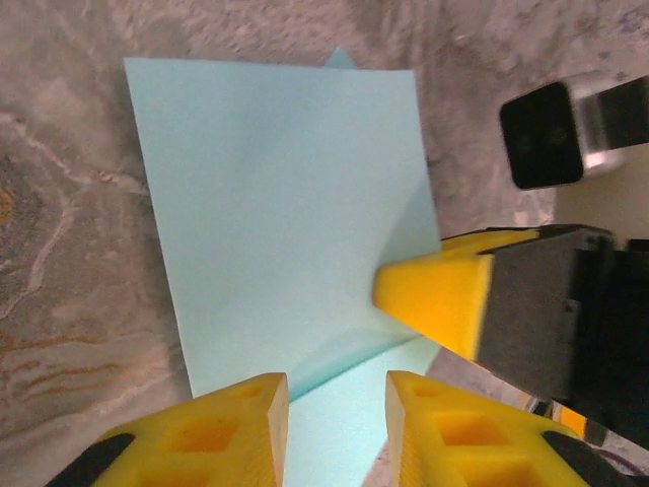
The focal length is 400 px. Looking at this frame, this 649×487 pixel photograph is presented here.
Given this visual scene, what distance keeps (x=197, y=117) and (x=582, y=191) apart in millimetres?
161

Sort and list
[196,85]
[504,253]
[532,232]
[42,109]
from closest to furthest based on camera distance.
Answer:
1. [42,109]
2. [196,85]
3. [504,253]
4. [532,232]

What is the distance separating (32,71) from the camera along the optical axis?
0.077m

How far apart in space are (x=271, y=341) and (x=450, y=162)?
139mm

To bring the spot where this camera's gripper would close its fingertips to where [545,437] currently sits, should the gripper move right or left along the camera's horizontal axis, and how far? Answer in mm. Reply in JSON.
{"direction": "right", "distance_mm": 32}

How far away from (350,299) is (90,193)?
3.40 inches

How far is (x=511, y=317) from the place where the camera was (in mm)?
129

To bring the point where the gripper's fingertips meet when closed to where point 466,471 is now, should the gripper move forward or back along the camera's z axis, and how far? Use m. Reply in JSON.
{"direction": "back", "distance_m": 0.036}

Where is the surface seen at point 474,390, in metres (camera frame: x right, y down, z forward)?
(0.101, 0.102, 0.276)

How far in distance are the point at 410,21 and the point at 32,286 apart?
0.540 ft

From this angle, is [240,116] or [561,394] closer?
[240,116]

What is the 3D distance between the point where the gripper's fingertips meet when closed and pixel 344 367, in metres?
0.051

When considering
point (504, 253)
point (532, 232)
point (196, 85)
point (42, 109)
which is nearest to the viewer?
point (42, 109)

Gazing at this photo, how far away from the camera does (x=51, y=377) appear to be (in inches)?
3.39

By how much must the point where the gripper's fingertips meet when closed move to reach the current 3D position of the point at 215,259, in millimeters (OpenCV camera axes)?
(-33, -31, 17)

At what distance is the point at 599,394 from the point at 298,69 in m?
0.147

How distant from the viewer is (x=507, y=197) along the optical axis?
277 millimetres

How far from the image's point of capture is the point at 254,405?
7.3 cm

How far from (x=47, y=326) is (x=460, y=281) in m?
0.111

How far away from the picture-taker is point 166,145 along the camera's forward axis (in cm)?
9.8

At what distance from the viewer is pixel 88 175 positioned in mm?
87

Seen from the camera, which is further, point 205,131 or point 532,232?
point 532,232

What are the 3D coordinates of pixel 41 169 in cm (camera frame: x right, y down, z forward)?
(-5.9, -1.5, 8.0)

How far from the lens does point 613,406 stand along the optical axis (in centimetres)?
13.0

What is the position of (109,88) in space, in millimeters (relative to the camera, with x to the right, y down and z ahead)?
(-49, -34, 87)

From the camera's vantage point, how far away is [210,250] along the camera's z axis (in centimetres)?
10.9

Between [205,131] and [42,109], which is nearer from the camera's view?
[42,109]
